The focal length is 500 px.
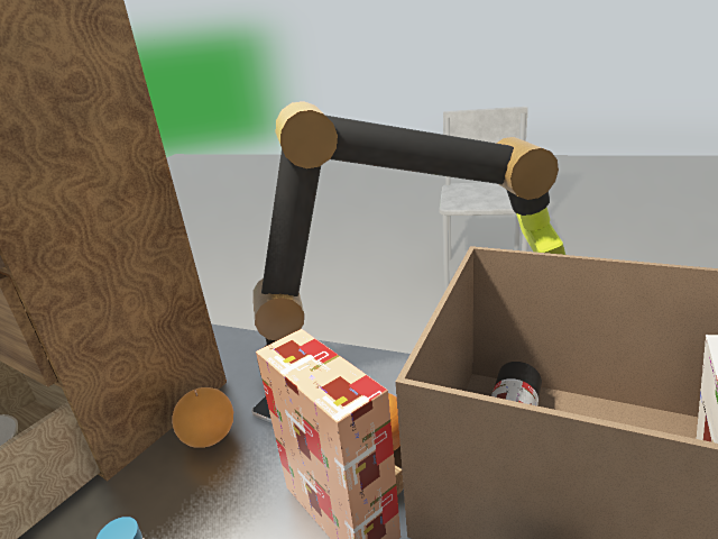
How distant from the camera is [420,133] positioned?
2.310ft

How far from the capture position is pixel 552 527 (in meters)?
0.46

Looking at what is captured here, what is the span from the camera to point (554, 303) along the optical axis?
679 millimetres

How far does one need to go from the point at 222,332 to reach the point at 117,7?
0.58 meters

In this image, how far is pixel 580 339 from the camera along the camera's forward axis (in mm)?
687

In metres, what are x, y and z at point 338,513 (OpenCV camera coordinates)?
(-0.021, 0.250, 0.514)

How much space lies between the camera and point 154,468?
26.82 inches

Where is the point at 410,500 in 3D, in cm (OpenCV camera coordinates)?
(5.4, 24.2, 52.8)

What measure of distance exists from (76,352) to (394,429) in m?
0.40

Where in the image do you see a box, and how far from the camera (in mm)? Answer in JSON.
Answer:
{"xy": [332, 438], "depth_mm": 453}

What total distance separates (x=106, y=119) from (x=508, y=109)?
90.57 inches

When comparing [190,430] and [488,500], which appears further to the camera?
[190,430]

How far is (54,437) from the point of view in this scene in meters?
0.61

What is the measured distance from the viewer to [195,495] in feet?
2.08

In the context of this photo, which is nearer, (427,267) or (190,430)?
(190,430)

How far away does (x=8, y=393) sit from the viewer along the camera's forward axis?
78.3cm

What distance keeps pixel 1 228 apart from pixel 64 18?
9.04 inches

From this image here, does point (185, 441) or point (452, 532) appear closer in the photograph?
point (452, 532)
